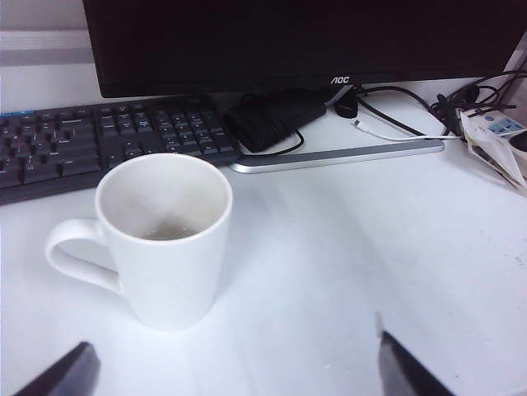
How far away from the fingertips is the white cup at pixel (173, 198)? 0.209 metres
Which way must you shift to be aligned with the keyboard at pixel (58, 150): left or right? left
Robot, how far forward along the approach axis is the keyboard from your fingertips? 0.304 metres
